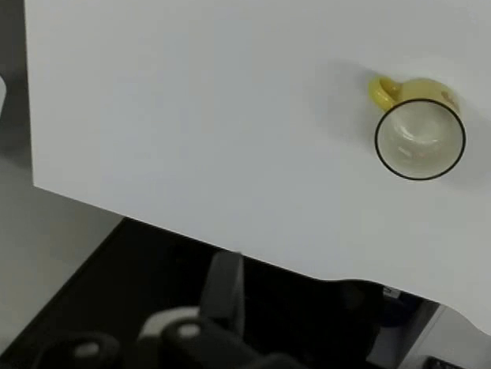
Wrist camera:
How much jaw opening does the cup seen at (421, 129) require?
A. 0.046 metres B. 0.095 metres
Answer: B. 0.095 metres
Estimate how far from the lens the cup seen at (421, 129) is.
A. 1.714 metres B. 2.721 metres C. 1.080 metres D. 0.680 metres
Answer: D. 0.680 metres
